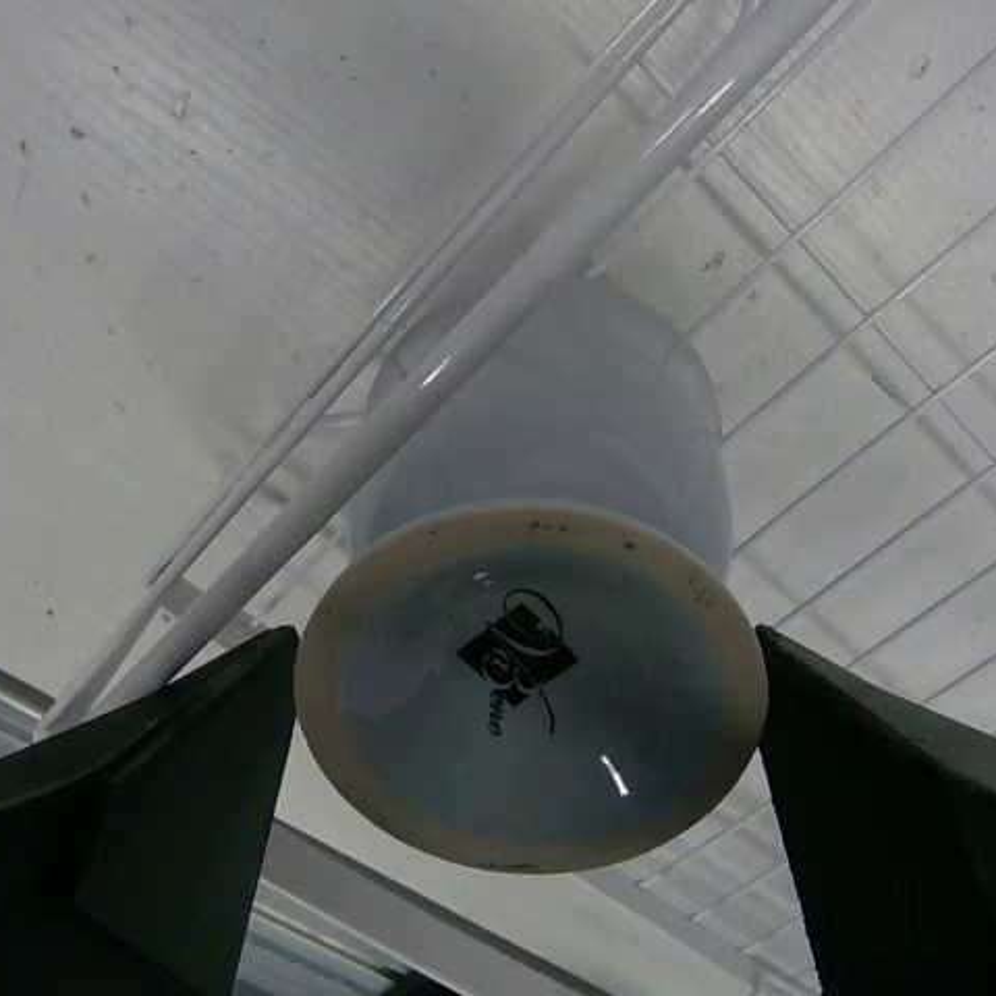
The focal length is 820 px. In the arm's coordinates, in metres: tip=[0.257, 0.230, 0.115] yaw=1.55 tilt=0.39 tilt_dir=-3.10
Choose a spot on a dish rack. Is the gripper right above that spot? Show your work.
Dish rack: pixel (924, 291)
Spot straight below the gripper: (515, 608)
Gap right in the image ≈ 0.109 m
Gap up in the image ≈ 0.034 m
Image right, in the arm's axes = (cos(yaw), sin(yaw)) = (cos(1.55), sin(1.55)) = (0.021, 1.000)
Image up, in the arm's axes = (-sin(yaw), cos(yaw)) = (-1.000, 0.021)
Move = gap right · image right + gap up · image up = 0.109 · (0.021, 1.000) + 0.034 · (-1.000, 0.021) = (-0.032, 0.110) m
Goal = tip + move = (0.257, 0.230) + (-0.032, 0.110) = (0.225, 0.340) m
Length of the move = √((-0.032)² + 0.110²) = 0.115 m
Lined up (within 0.02 m)? 0.115 ≥ 0.02, so no
